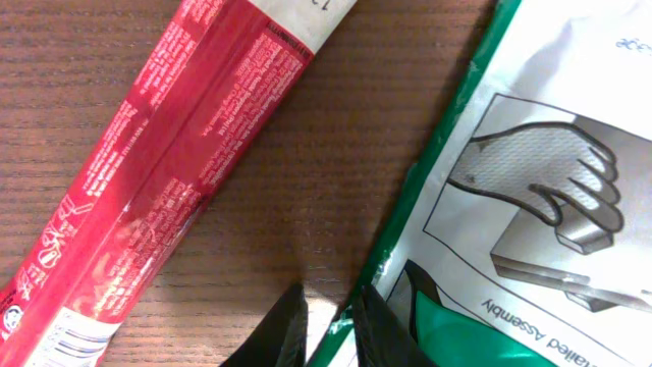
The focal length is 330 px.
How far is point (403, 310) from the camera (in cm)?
10.0
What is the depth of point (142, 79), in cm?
7.2
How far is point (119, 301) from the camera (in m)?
0.084
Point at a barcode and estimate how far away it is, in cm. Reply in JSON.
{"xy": [73, 343], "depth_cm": 8.5}
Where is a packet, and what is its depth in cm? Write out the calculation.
Location: (236, 49)
Endpoints: (105, 132), (206, 203)
Size in pixels = √((206 − 105)² + (203 − 132)²) = 123 px
True size ≈ 2.7 cm
Depth = focal length × true size / size in pixels = 330 × 2.7 / 123 = 7.2 cm
